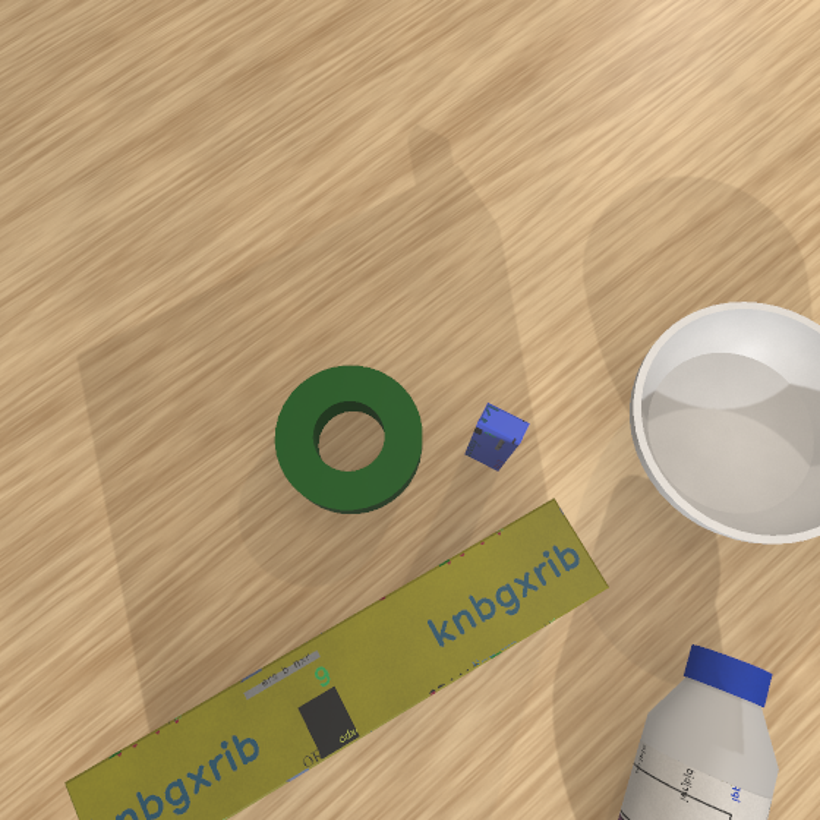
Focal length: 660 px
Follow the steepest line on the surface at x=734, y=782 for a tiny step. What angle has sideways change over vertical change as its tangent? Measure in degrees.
88°
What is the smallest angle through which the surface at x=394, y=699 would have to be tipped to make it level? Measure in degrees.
0°
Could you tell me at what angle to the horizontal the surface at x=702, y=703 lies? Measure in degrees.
50°
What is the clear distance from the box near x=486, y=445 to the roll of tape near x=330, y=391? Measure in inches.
0.8 inches
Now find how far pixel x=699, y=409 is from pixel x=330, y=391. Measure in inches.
6.7 inches
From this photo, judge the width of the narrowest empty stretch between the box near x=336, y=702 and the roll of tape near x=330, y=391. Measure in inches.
1.4 inches
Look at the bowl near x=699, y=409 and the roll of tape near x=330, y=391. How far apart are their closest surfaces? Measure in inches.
3.6 inches
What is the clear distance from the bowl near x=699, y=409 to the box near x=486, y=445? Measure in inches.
2.0 inches
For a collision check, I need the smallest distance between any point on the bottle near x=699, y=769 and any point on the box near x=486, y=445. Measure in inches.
4.1 inches
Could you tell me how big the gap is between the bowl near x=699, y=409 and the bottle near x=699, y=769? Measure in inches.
1.8 inches
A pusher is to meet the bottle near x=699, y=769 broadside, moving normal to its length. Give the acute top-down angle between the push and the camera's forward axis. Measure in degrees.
69°
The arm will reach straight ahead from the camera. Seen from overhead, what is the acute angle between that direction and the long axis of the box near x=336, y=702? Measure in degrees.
61°
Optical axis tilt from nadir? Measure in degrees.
14°
